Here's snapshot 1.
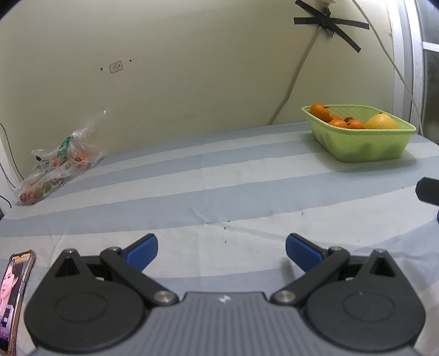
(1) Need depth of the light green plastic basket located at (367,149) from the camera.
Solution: 232 millimetres
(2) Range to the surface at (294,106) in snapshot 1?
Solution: 451 millimetres
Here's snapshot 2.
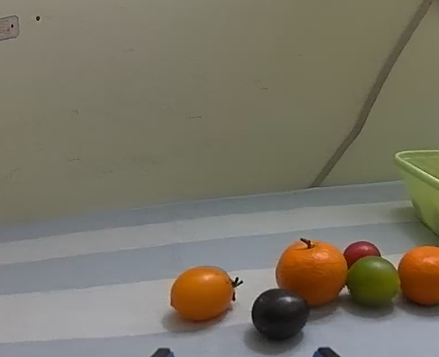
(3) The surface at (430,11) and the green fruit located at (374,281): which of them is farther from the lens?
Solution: the surface at (430,11)
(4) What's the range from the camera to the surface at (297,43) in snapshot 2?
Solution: 438 millimetres
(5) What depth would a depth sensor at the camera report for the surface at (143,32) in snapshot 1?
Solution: 327 millimetres
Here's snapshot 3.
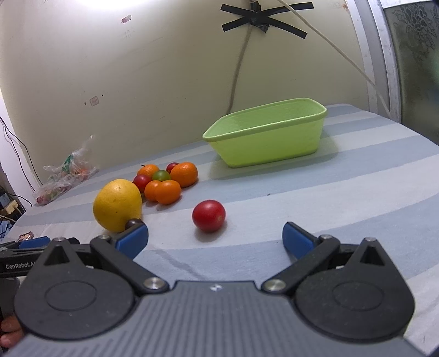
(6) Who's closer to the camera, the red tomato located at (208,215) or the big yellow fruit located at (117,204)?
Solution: the red tomato
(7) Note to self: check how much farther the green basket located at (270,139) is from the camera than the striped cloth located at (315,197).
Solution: 66 millimetres
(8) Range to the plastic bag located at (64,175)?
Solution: 556 millimetres
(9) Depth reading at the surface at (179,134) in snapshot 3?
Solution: 539 millimetres
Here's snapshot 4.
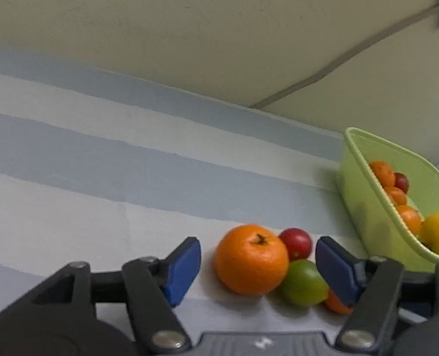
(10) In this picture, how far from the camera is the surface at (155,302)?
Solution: 78 millimetres
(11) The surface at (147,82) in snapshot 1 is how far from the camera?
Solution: 395 millimetres
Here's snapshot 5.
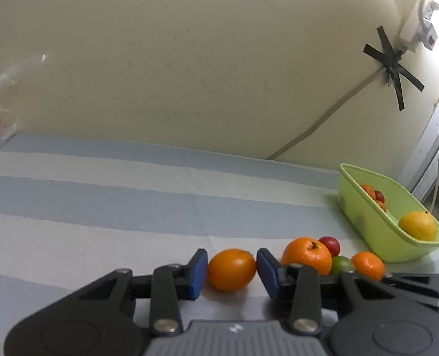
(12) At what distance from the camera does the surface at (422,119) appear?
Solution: 434 millimetres
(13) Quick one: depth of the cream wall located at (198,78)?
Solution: 307 millimetres
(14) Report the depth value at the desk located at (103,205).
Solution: 201 millimetres
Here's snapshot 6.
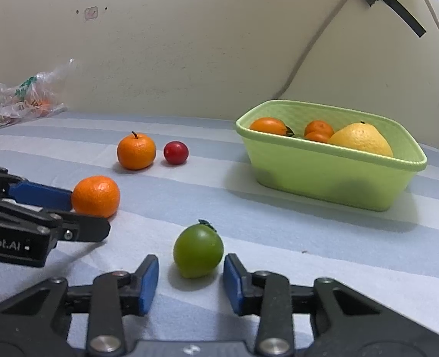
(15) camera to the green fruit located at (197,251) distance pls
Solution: 142 millimetres
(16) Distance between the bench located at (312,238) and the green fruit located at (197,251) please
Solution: 93 millimetres
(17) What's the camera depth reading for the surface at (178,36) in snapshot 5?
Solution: 266 millimetres
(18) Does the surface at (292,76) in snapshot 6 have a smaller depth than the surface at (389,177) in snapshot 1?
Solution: no
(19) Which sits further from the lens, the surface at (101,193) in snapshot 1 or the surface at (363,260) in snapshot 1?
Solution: the surface at (101,193) in snapshot 1
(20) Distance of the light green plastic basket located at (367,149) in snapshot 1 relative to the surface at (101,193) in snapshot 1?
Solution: 421 millimetres
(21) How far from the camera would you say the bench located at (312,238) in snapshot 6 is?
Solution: 193 millimetres
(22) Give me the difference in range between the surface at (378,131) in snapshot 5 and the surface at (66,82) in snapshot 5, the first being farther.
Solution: 172 millimetres
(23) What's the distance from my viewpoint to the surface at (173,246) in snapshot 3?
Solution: 183 millimetres
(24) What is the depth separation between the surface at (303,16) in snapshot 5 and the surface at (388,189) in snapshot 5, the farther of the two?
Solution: 79 millimetres
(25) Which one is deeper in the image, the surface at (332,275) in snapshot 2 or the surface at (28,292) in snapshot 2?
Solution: the surface at (28,292) in snapshot 2
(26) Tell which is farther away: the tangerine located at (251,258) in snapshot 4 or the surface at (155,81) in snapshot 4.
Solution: the surface at (155,81) in snapshot 4
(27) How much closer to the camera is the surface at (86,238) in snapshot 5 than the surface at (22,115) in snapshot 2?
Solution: 258 millimetres
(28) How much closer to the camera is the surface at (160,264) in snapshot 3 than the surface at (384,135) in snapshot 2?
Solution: 314 millimetres
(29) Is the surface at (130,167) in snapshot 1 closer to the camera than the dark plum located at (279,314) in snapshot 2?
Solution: no
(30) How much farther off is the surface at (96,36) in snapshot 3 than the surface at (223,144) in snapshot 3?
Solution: 148 millimetres
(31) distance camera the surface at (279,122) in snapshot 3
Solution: 223 millimetres
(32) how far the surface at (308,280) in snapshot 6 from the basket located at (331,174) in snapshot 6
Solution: 95 millimetres
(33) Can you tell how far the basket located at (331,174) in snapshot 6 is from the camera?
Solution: 217 millimetres
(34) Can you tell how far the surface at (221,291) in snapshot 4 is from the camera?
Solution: 179 millimetres
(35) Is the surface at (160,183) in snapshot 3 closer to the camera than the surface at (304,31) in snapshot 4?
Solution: yes
